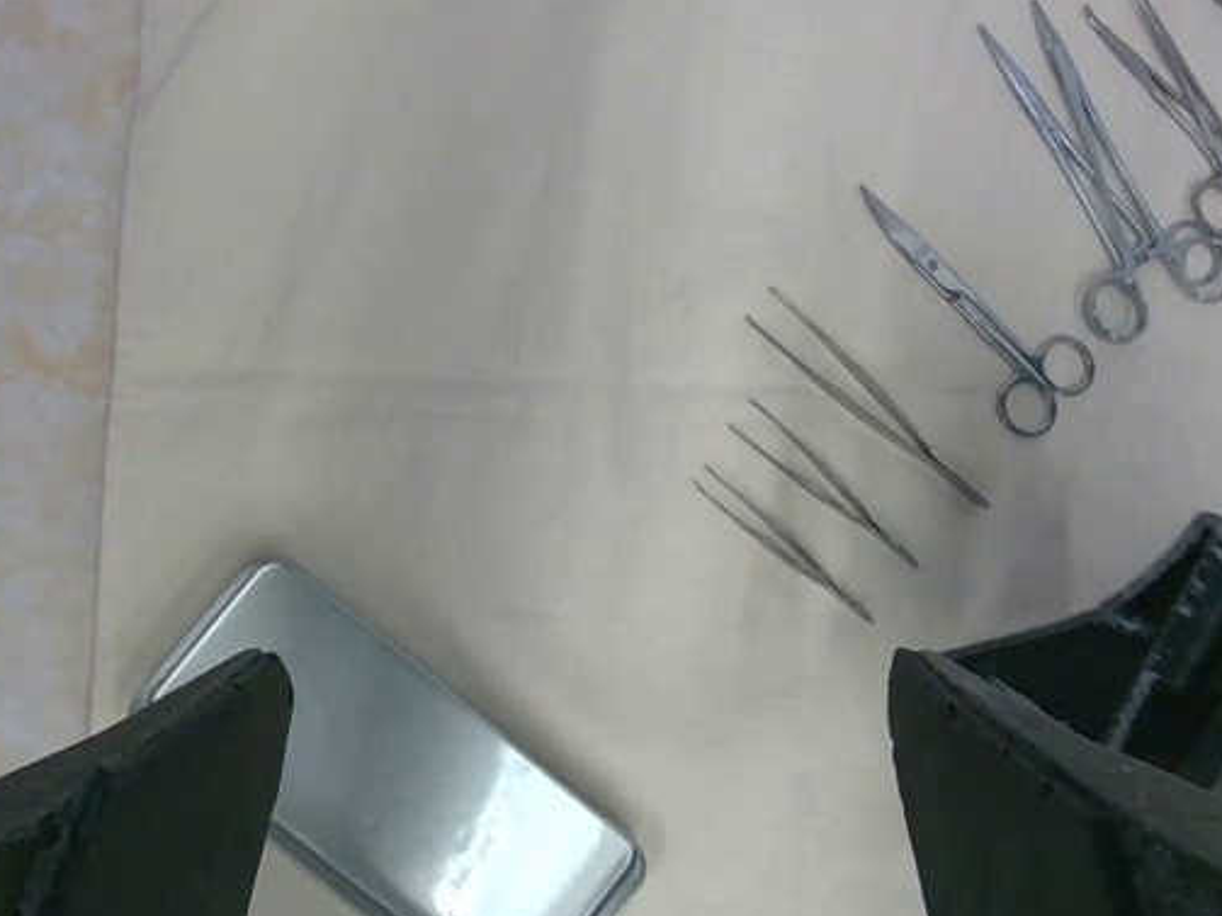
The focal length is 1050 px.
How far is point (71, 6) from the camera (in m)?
0.435
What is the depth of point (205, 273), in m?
0.431
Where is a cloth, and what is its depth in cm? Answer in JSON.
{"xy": [494, 164], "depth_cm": 44.8}
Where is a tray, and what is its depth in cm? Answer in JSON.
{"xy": [428, 820], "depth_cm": 43.3}
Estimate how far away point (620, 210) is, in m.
0.454
